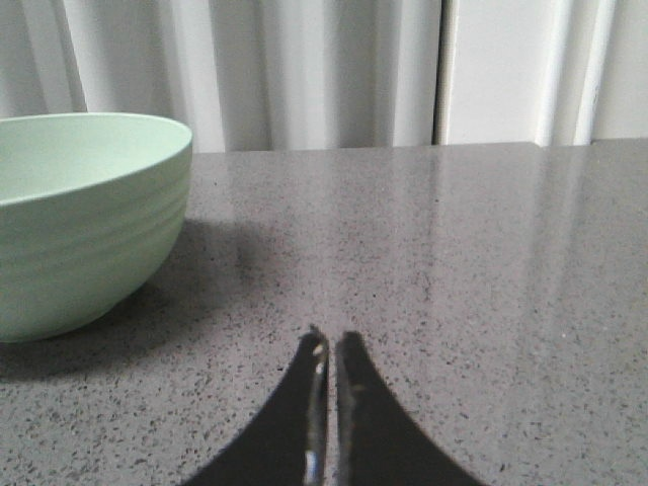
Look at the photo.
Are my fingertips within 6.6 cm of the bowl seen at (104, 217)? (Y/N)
N
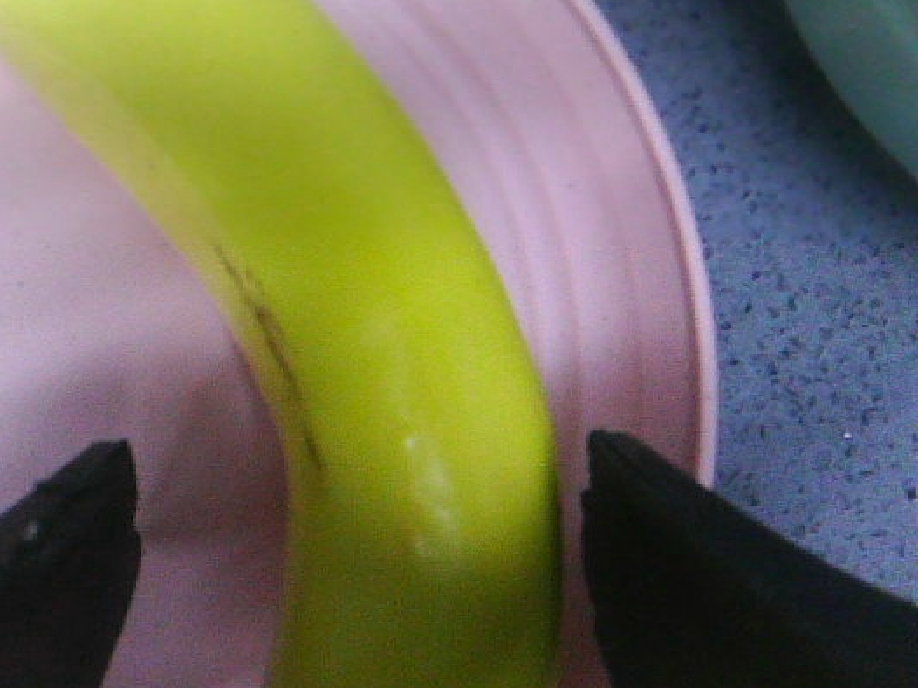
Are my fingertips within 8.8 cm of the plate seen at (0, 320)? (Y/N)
Y
